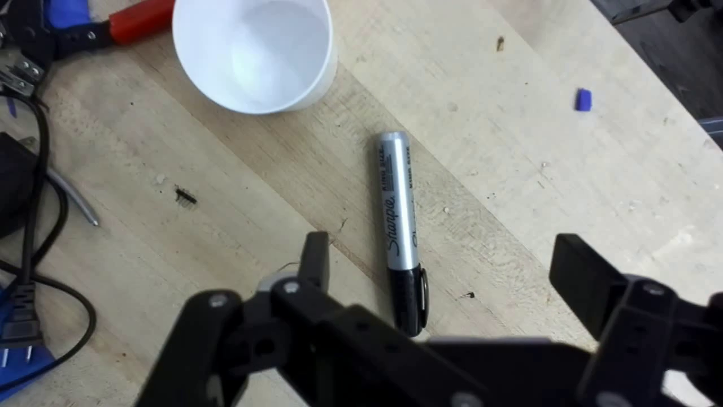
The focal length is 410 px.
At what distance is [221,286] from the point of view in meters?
0.300

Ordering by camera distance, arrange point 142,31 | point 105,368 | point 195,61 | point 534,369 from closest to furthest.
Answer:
point 534,369 < point 195,61 < point 142,31 < point 105,368

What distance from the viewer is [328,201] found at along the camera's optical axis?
286 millimetres

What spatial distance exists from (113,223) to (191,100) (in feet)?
0.344

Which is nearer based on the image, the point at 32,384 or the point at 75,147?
the point at 75,147

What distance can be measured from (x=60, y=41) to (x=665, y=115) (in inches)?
15.38

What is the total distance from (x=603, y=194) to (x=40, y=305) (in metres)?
0.409

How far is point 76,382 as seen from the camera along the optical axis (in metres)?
0.317

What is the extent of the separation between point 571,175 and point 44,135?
1.133 ft

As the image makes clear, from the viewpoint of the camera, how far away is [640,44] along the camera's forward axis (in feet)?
3.622

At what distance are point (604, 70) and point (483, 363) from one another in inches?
9.86

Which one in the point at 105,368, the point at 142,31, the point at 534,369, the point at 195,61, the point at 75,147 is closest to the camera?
the point at 534,369

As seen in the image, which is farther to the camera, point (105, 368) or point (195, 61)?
point (105, 368)

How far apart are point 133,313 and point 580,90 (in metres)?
0.348

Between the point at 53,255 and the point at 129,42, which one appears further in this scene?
the point at 53,255

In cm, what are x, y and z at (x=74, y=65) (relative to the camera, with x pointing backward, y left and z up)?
(-27.2, 19.0, 9.1)

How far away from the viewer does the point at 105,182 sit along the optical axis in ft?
0.941

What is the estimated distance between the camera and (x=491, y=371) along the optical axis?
0.286 ft

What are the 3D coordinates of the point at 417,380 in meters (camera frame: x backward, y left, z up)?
(-0.074, -0.010, -0.032)

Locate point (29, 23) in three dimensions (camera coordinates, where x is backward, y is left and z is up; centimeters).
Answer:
(-25.7, 20.7, 11.2)

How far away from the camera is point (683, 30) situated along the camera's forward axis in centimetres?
109.3

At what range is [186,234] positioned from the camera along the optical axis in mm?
293

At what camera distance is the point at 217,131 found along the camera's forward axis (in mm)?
279
